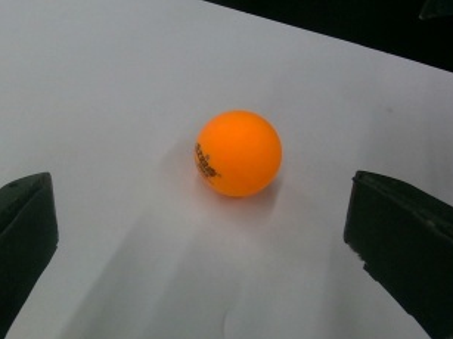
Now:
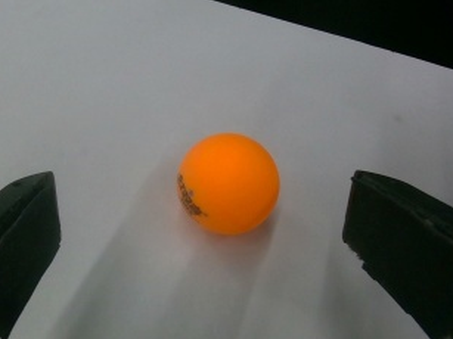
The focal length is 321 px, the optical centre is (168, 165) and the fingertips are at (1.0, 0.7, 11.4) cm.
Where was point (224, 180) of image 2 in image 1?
[236, 146]
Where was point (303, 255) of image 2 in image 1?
[303, 218]
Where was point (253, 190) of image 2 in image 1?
[260, 155]
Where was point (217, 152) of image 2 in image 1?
[230, 124]
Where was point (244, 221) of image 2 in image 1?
[253, 182]
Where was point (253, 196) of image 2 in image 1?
[260, 160]
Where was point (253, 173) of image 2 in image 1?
[260, 143]
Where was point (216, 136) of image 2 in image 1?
[229, 112]
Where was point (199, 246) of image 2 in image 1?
[212, 208]
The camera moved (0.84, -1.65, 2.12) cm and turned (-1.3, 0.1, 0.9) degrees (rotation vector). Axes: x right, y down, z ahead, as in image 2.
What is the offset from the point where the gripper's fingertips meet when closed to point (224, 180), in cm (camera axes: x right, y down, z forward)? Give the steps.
Same point in image 1: (236, 146)
Lens distortion: small
Without the rotation = (236, 146) rotated by (1.3, -0.1, -0.9) degrees = (235, 138)
Parallax in y = 138 − 180 = -42 px
Pixels from centre = 138 − 165 = -27 px
Depth = (focal length × move down − pixels from centre × move ahead) ÷ parallax = (321 × (-1.65) − (-27) × 2.12) ÷ (-42) = (-529.65 − (-57.24)) ÷ (-42) = -472.41 ÷ (-42) = 11.2 cm
Right of the camera = (x − centre x) × depth ÷ focal length = (224 − 168) × 11.2 ÷ 321 = 2.0 cm
Down from the camera = (y − centre y) × depth ÷ focal length = (180 − 165) × 11.2 ÷ 321 = 0.5 cm
From the fingertips = (right, down, depth) − fingertips = (2.0, 0.5, 11.2) − (1.0, 0.7, 11.4) = (1.0, -0.2, -0.2) cm
Would closing now pinch that exact spot? yes
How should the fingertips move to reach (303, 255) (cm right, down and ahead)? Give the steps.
Same point in image 1: (303, 218)
Lens distortion: small
Without the rotation = (303, 218) rotated by (1.3, -0.1, -0.9) degrees = (303, 208)
Parallax in y = 208 − 255 = -47 px
Pixels from centre = 208 − 165 = 43 px
Depth = (focal length × move down − pixels from centre × move ahead) ÷ parallax = (321 × (-1.65) − 43 × 2.12) ÷ (-47) = (-529.65 − 91.16) ÷ (-47) = -620.81 ÷ (-47) = 13.2 cm
Right of the camera = (x − centre x) × depth ÷ focal length = (303 − 168) × 13.2 ÷ 321 = 5.6 cm
Down from the camera = (y − centre y) × depth ÷ focal length = (255 − 165) × 13.2 ÷ 321 = 3.7 cm
From the fingertips = (right, down, depth) − fingertips = (5.6, 3.7, 13.2) − (1.0, 0.7, 11.4) = (4.6, 3.0, 1.8) cm
Would closing now pinch that exact spot? no
